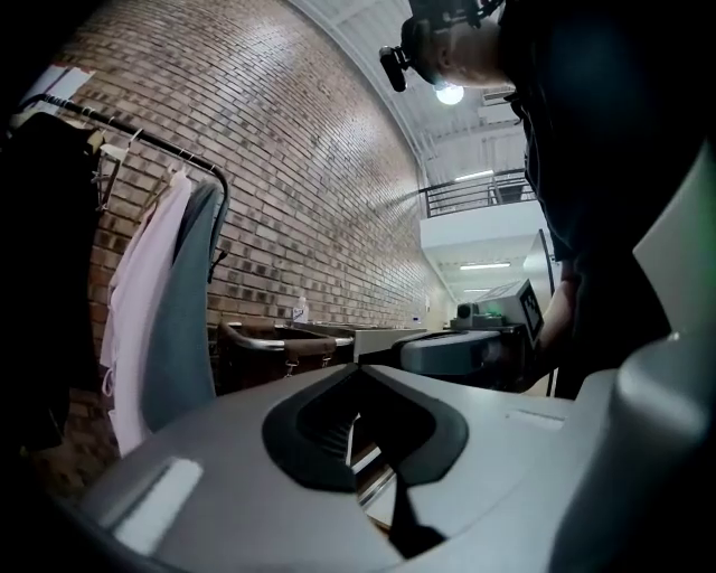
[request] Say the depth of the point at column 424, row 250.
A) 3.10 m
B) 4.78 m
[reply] A)
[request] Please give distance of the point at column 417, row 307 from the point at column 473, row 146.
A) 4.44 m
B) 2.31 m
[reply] A)
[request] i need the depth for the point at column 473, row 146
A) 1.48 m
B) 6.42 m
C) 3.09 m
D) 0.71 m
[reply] C)
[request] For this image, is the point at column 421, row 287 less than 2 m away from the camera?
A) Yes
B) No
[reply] B)
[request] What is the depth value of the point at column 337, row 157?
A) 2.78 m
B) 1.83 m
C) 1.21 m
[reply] C)
